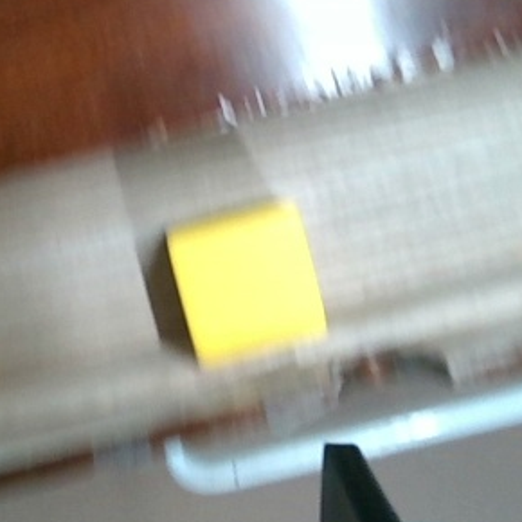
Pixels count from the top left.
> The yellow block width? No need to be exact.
approx. 0.05 metres
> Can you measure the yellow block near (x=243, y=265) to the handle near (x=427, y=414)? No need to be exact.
approx. 0.10 metres
